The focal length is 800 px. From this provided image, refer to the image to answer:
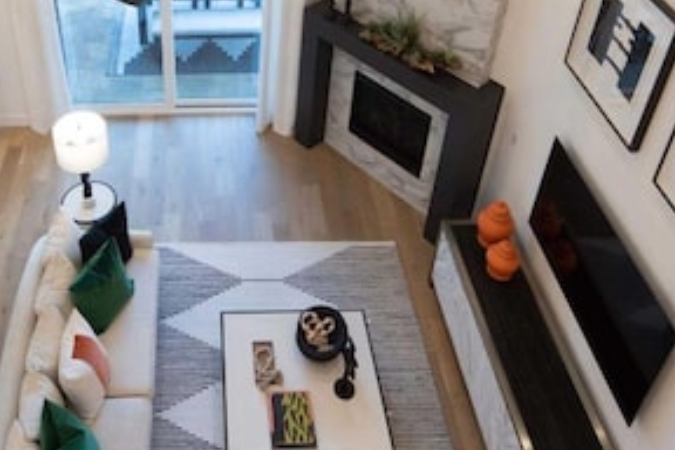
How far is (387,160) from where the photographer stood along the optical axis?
6.41 metres

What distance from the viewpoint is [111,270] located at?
449 cm

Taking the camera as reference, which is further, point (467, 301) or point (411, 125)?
point (411, 125)

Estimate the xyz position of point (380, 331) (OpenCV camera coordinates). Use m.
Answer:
(0.27, 0.70, 5.28)

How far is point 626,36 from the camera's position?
410cm

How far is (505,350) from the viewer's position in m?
4.55

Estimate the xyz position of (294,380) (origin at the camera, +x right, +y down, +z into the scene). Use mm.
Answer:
(-245, 864, 4402)

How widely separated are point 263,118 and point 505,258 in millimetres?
2884

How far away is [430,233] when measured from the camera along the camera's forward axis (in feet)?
19.8

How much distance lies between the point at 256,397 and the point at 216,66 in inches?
156

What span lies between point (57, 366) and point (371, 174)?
11.2 feet

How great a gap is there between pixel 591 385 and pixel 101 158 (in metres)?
3.25

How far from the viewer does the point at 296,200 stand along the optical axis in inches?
249

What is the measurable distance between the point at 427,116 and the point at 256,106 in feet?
6.07

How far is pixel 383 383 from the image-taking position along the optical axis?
16.1ft

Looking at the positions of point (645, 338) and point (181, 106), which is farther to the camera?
point (181, 106)

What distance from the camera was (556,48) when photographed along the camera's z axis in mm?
4865

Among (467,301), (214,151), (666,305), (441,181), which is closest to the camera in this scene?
(666,305)

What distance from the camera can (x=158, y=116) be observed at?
7.19 meters

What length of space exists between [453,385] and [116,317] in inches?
82.2

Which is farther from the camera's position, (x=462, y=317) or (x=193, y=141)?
(x=193, y=141)

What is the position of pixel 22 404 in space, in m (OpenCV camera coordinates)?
(-1.48, 0.84, 3.53)

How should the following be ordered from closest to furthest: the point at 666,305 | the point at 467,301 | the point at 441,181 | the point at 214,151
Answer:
1. the point at 666,305
2. the point at 467,301
3. the point at 441,181
4. the point at 214,151
